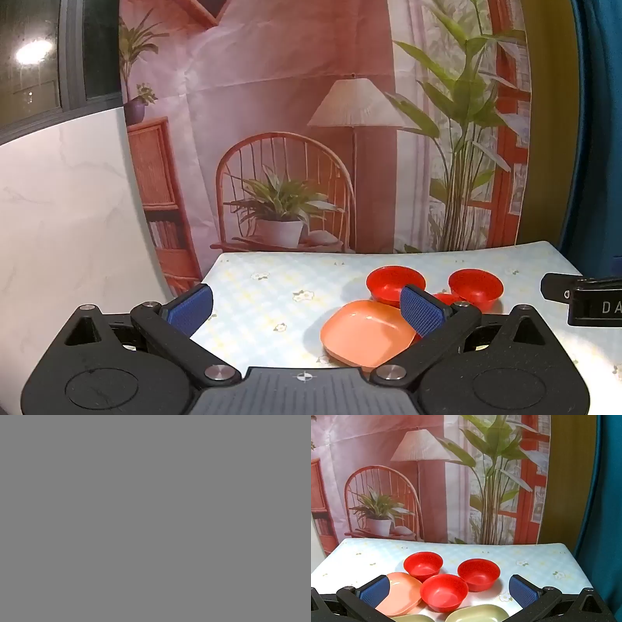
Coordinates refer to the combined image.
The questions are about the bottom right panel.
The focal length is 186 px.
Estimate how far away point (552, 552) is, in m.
0.629
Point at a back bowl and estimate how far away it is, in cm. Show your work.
Pixel: (423, 565)
Edges: (408, 573), (440, 556)
Size in pixels = √((440 - 408)² + (573 - 556)²) = 36 px
Physical size ≈ 11.1 cm
Distance from the camera = focal length · physical size / size in pixels = 186 · 11.1 / 36 = 57.3 cm
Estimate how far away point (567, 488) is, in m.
0.629
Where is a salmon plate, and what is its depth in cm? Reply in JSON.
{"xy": [400, 595], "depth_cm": 48.3}
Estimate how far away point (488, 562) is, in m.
0.530
